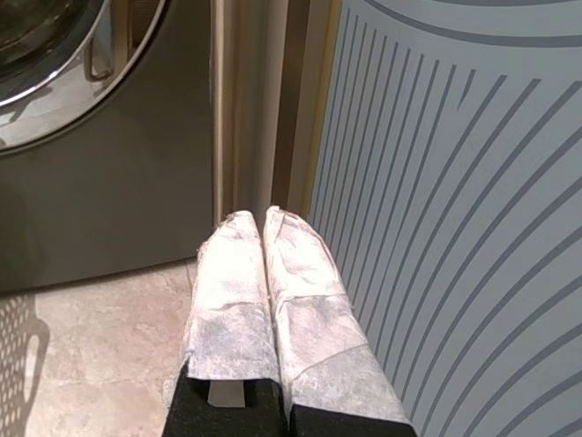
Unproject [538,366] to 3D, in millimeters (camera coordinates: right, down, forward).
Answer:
(92, 56, 226)

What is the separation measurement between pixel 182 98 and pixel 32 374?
44.3 centimetres

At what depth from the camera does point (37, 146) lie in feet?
2.229

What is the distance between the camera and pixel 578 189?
19.2 centimetres

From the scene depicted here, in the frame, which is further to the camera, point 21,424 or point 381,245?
point 21,424

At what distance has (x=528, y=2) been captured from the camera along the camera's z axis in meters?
0.186

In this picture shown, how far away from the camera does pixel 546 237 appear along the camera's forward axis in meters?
0.201

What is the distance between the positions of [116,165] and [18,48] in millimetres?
196

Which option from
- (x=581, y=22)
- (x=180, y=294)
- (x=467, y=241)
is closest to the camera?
(x=581, y=22)

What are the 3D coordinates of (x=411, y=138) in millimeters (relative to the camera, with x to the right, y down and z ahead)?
(51, -35, 259)

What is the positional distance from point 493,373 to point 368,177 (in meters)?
0.115

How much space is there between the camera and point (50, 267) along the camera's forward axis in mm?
833

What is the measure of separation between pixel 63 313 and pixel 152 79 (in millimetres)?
398

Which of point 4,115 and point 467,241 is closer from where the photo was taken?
point 467,241

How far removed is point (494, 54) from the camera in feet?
0.661

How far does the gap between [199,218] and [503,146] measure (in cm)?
69.6

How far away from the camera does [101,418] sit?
734 millimetres

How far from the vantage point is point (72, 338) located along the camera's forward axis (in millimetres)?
813

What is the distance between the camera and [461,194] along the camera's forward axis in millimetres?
230

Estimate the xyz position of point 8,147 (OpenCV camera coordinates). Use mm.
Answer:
(-345, -87, 661)

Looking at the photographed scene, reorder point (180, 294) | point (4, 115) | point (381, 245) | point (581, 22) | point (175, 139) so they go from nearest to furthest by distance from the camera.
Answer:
point (581, 22)
point (381, 245)
point (4, 115)
point (175, 139)
point (180, 294)

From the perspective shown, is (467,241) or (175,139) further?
(175,139)

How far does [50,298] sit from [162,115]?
364 mm
